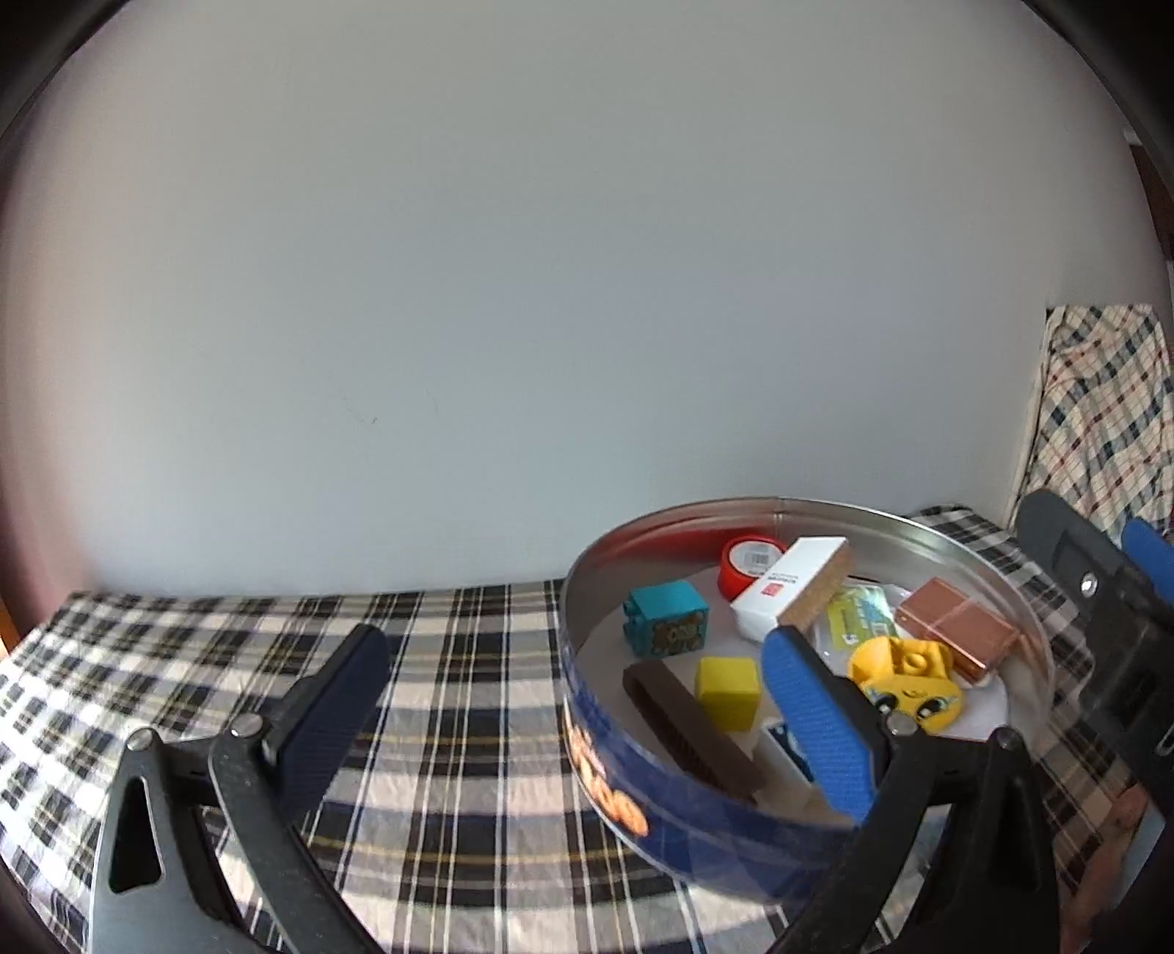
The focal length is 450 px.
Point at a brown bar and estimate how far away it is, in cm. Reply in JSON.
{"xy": [690, 723], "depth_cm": 16.9}
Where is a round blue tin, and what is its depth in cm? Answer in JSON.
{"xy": [705, 830], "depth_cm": 10.0}
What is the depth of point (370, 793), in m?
0.16
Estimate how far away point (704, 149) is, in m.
0.26
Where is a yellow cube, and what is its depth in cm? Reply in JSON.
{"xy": [727, 692], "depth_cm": 17.7}
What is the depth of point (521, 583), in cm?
34.7
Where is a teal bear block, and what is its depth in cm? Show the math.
Position in the image: (666, 617)
Endpoints: (623, 628), (708, 612)
Span in the image = sqrt((708 - 623)^2 + (628 - 612)^2) = 86 px
Physical span: about 4.9 cm
Depth = focal length * physical span / span in the image = 450 * 4.9 / 86 = 25.6 cm
